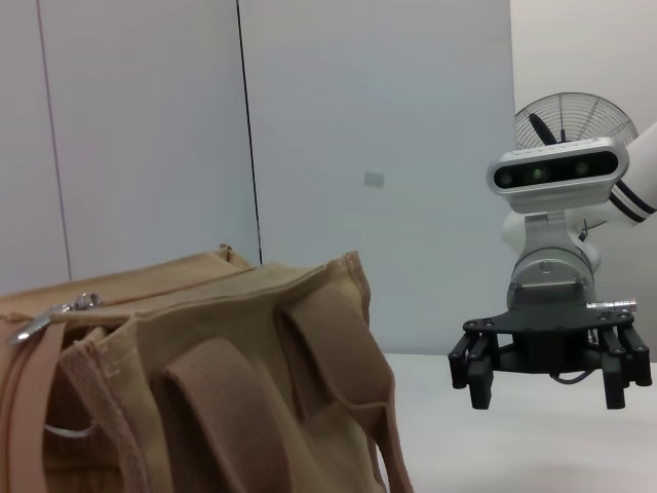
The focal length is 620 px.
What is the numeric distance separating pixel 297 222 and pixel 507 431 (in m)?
0.493

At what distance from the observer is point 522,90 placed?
2.629 m

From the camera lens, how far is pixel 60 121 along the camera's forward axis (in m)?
0.649

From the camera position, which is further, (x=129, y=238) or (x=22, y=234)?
(x=129, y=238)

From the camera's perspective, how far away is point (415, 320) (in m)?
0.997

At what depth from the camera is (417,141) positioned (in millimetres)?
953

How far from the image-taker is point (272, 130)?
40.66 inches

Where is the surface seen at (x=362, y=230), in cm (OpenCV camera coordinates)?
(6.6, -3.0, 100.4)

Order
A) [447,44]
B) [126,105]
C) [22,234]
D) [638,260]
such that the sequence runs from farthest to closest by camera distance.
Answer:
[638,260] → [447,44] → [126,105] → [22,234]

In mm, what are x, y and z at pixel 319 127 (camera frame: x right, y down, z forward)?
(-3, -195, 1004)

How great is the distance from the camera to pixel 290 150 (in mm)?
1026

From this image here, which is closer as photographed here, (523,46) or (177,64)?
(177,64)

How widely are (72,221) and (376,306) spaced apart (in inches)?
20.10

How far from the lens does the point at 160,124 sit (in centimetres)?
81.6

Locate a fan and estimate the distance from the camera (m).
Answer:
[575,117], 2.605 m

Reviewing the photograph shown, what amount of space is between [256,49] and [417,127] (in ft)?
0.982

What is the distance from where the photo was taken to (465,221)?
94.6 centimetres

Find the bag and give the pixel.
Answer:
[206, 381]

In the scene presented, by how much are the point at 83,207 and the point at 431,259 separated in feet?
1.710
